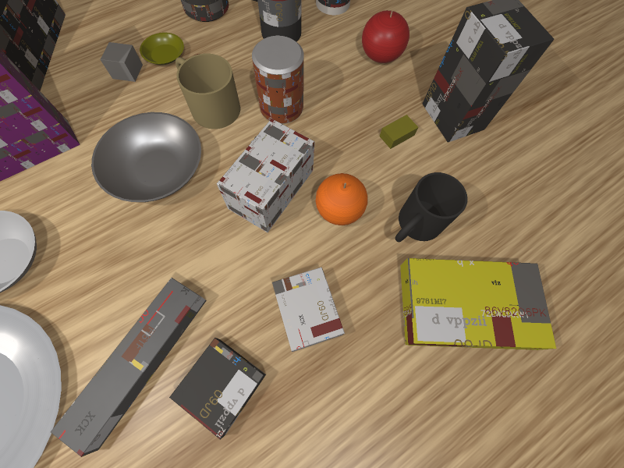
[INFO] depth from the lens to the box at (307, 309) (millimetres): 429
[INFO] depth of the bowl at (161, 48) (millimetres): 617
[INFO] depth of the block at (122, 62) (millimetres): 554
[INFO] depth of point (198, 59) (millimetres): 523
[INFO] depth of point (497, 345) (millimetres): 411
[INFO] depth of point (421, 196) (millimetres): 504
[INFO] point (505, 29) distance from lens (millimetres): 420
